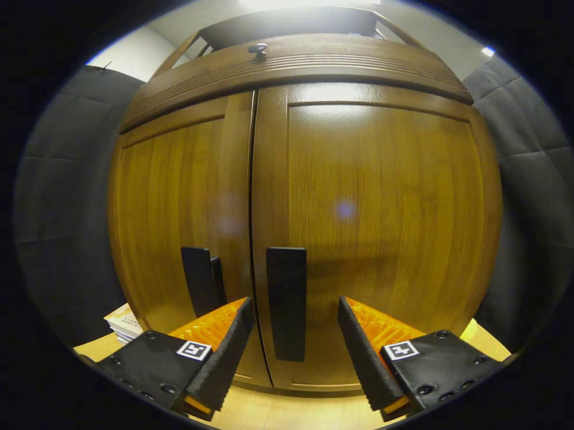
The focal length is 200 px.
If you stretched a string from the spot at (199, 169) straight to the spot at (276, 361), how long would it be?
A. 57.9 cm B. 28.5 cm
B
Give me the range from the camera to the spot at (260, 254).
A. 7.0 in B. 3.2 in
A
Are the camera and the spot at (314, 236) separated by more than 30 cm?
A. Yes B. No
B
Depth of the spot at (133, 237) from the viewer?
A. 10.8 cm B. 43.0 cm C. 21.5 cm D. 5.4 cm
C
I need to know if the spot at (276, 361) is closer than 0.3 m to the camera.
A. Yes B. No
A
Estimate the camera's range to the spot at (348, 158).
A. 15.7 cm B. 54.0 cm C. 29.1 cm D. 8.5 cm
A
